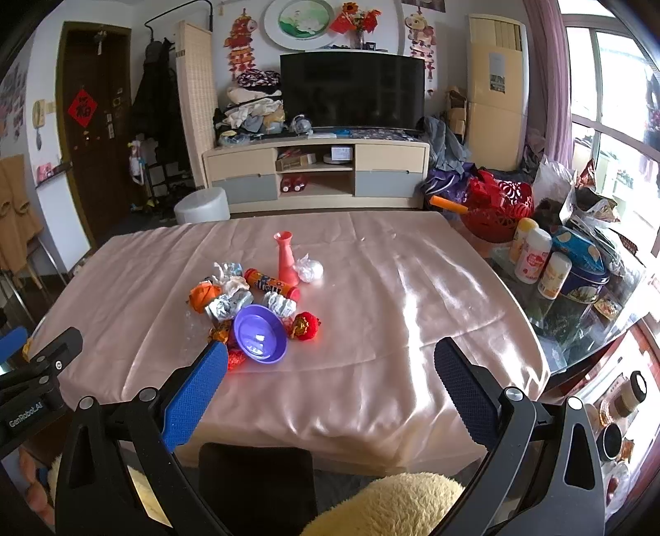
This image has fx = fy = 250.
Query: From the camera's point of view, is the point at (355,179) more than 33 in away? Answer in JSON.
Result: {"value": true}
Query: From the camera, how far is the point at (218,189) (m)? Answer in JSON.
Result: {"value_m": 1.429}
